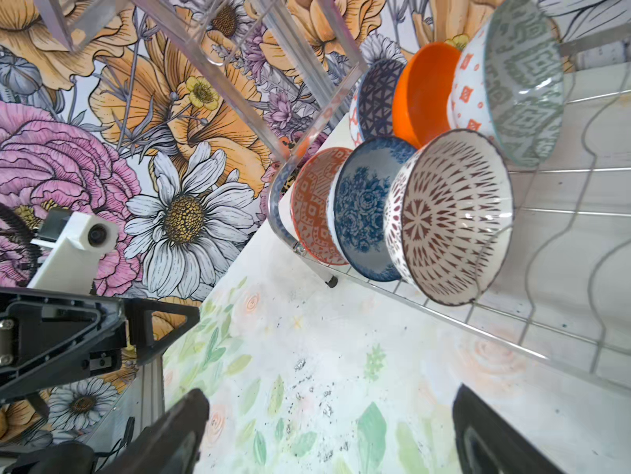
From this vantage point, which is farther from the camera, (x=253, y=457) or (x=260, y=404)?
(x=260, y=404)

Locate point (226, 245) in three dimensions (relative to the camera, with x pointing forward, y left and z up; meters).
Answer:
(0.684, 0.223, -0.022)

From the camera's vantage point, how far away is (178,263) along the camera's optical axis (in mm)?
639

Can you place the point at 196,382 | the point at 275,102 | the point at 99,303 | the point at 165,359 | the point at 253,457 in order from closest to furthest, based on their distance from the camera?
the point at 99,303 → the point at 253,457 → the point at 196,382 → the point at 165,359 → the point at 275,102

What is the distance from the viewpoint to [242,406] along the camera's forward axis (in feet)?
1.167

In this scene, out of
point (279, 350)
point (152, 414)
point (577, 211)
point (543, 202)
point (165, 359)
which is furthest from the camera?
point (165, 359)

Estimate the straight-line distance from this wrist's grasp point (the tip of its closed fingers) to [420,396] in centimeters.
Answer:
17.5

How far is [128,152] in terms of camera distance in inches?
21.64

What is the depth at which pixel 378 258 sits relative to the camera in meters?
0.262

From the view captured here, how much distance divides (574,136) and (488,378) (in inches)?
9.72

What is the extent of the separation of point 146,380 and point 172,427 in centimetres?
65.8

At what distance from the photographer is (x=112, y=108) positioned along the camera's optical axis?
0.524 meters

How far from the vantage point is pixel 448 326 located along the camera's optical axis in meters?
0.239

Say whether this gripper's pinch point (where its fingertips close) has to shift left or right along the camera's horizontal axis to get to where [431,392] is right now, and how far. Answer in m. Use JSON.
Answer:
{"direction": "right", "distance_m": 0.097}

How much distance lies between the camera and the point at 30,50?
1.516 ft

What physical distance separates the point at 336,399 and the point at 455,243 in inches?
7.52

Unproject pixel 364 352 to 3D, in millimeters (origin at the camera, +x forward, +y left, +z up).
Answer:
(281, -54, -118)

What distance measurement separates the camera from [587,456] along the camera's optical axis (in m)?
0.145

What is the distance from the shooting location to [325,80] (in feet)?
2.236

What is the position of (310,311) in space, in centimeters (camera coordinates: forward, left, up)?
(37.2, 0.7, -10.0)

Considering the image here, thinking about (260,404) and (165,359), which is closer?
(260,404)

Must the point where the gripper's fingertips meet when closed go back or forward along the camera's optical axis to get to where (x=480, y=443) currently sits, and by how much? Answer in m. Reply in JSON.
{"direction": "back", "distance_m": 0.022}

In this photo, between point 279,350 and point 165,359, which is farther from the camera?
point 165,359

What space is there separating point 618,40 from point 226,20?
627 mm

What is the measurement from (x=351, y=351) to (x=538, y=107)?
0.291 metres

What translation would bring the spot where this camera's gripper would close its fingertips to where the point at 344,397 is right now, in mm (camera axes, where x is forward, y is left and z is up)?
(176, -27, -102)

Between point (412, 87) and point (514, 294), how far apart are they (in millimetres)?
198
